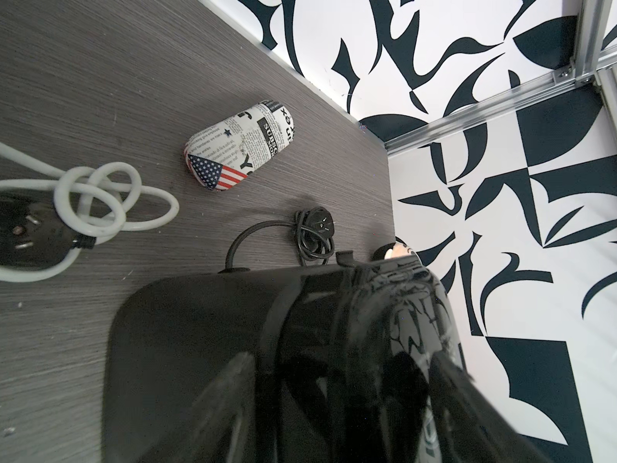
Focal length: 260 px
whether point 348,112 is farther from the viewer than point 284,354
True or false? True
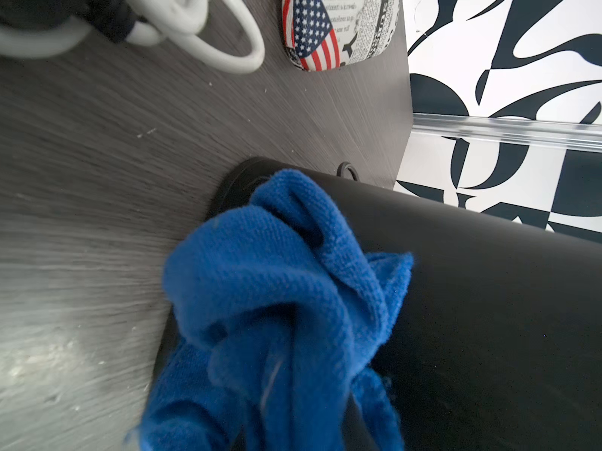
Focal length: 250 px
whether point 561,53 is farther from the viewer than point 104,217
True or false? True
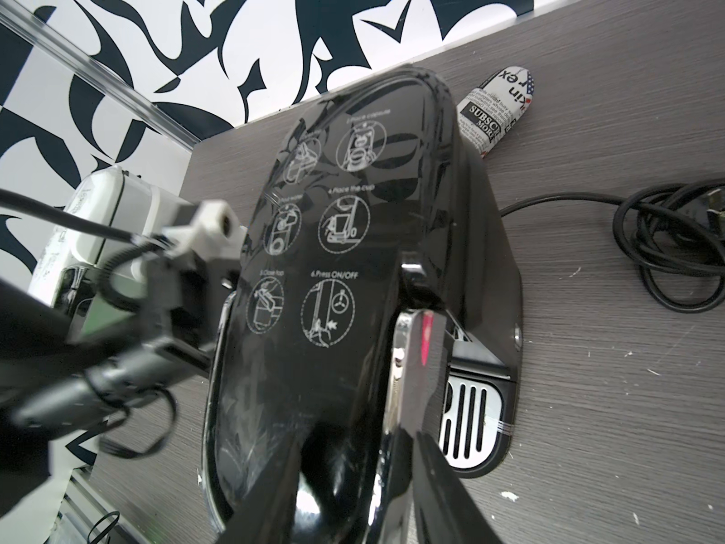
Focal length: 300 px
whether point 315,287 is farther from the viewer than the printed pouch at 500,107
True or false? False
